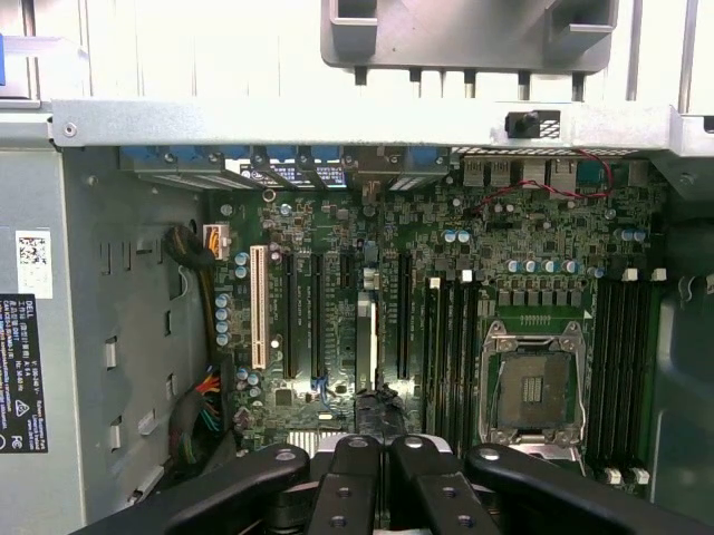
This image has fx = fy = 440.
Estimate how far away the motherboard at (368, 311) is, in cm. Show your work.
Physical span ≈ 31.2 cm
Edge pixels: (216, 305), (651, 323)
Span in pixels = √((651 − 216)² + (323 − 305)²) = 435 px
Distance from the camera = focal length × physical span ÷ span in pixels = 440 × 31.2 ÷ 435 = 31.6 cm
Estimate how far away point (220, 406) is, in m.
0.298
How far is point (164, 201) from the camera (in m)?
0.250
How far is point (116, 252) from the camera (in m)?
0.201
